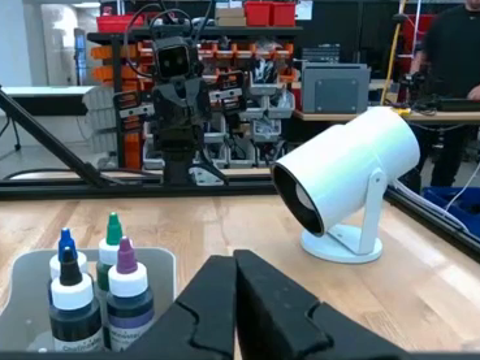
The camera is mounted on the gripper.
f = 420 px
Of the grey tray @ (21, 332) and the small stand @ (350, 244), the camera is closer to the grey tray.
